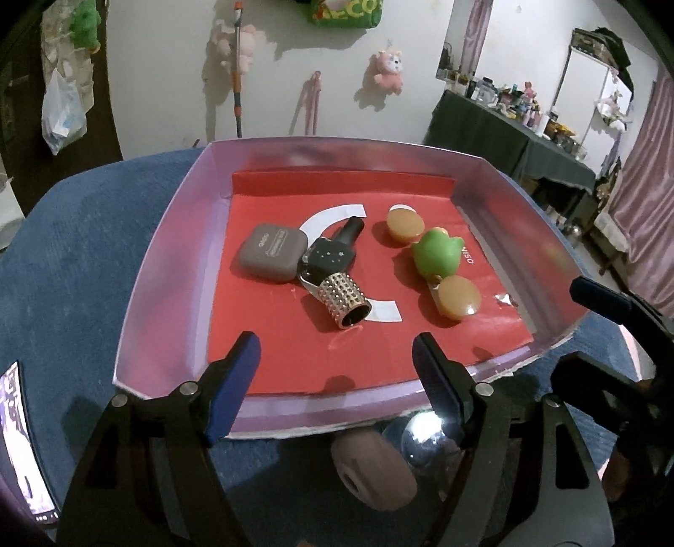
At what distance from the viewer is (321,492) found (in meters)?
0.10

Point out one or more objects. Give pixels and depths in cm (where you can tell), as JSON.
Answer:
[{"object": "black starred nail-polish bottle", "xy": [335, 253], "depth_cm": 19.5}, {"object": "gold studded tube", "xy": [343, 299], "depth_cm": 16.3}, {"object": "green frog toy", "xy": [436, 259], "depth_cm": 19.5}, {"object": "shiny silver ball", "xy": [423, 438], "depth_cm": 12.5}, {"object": "phone screen", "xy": [17, 438]}, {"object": "pink-walled box", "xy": [169, 236], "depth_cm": 13.5}]

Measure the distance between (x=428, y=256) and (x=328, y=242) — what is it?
8.0 centimetres

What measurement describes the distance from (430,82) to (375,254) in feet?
4.97

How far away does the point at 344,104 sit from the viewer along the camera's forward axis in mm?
1182

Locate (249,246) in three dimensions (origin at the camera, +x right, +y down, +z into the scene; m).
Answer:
(-0.065, -0.017, 0.192)

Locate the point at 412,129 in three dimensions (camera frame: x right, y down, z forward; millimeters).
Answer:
(475, -857, 1384)

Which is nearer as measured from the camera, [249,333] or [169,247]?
[249,333]

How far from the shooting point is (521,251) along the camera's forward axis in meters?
0.23

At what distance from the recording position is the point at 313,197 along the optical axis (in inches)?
10.49

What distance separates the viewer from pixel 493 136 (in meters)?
0.98

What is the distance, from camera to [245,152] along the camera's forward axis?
223 mm

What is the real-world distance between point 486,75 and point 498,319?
5.933 ft

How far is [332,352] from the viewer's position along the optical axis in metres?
0.16

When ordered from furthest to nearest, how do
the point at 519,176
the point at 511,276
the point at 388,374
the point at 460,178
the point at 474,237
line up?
1. the point at 519,176
2. the point at 460,178
3. the point at 474,237
4. the point at 511,276
5. the point at 388,374

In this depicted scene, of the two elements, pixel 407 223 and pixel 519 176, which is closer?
pixel 407 223

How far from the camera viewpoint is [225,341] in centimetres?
15.5

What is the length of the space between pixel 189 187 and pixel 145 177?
7.99 inches
